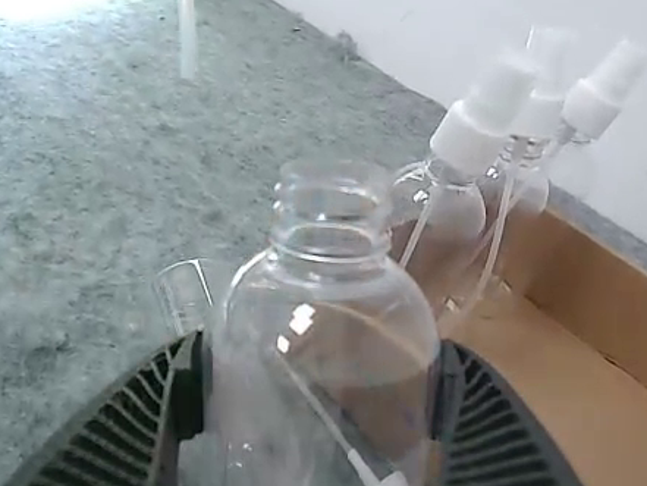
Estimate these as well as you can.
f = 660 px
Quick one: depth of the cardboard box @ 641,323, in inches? I'd estimate 13.1 inches.
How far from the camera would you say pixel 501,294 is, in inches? Somewhere near 14.5 inches.
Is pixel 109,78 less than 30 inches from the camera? yes
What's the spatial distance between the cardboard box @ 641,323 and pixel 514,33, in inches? They're about 11.4 inches apart.
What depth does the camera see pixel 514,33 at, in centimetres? Its depth is about 53.5 centimetres.
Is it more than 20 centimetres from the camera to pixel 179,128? yes
